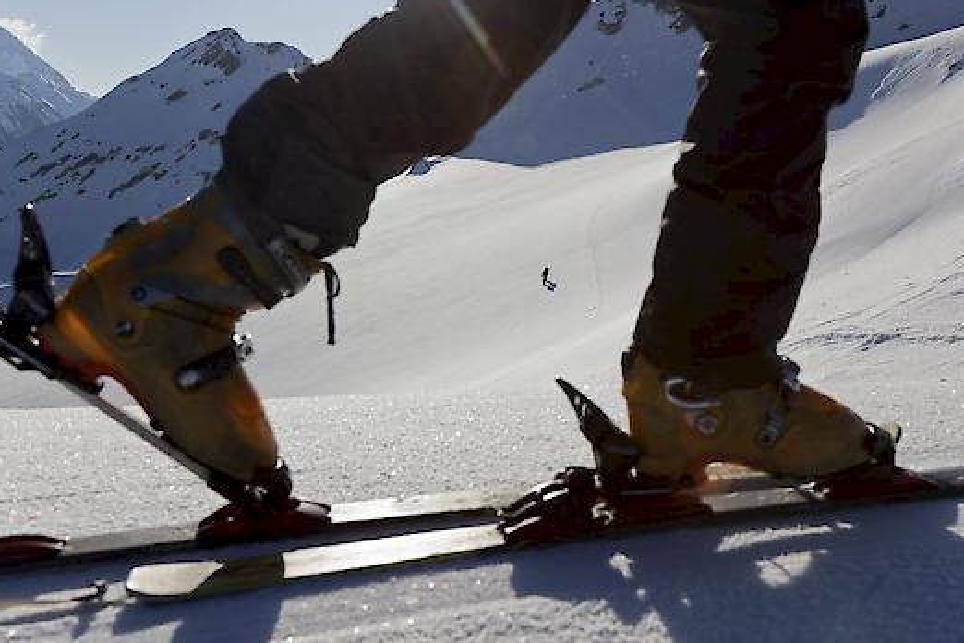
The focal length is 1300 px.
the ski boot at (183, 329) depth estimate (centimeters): 144.4
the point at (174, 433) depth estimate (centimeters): 144.3
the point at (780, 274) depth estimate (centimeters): 145.1
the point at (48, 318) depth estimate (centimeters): 144.0
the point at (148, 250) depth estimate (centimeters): 144.3
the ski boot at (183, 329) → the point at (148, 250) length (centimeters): 9.7
